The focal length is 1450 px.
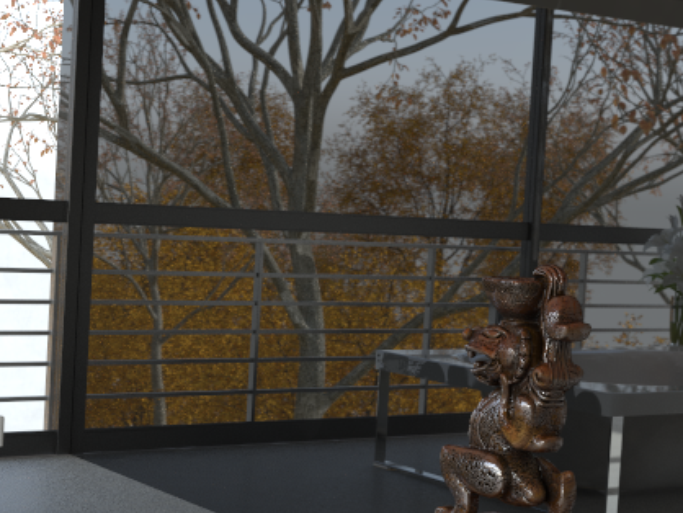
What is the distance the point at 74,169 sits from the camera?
6026mm

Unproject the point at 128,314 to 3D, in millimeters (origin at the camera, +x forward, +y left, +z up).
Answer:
(5718, 848, -231)

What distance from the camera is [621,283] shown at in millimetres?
3704

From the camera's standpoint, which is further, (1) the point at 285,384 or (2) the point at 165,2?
(2) the point at 165,2

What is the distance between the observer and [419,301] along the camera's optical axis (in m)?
4.31

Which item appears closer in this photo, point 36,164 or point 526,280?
point 526,280

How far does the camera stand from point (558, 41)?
3.89 m

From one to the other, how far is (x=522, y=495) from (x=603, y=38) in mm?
2330

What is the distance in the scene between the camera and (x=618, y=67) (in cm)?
373

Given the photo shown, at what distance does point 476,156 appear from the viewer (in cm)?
413

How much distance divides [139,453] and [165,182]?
1.07m

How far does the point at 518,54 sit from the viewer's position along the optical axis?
158 inches

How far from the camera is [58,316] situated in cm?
1014

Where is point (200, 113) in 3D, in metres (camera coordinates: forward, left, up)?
(5.32, 0.52, 0.53)

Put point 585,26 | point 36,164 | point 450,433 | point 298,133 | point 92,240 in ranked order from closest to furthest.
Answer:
point 585,26, point 450,433, point 298,133, point 92,240, point 36,164

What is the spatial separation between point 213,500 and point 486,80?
1939 millimetres

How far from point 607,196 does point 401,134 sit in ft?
2.75

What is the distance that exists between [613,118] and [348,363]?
4.15 feet

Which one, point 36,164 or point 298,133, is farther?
point 36,164

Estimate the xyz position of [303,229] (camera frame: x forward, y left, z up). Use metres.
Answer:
(4.78, 0.13, 0.09)

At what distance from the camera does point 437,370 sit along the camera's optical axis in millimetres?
4241

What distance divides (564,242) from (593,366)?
13.1 inches

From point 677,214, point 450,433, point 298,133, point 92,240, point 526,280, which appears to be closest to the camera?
point 526,280
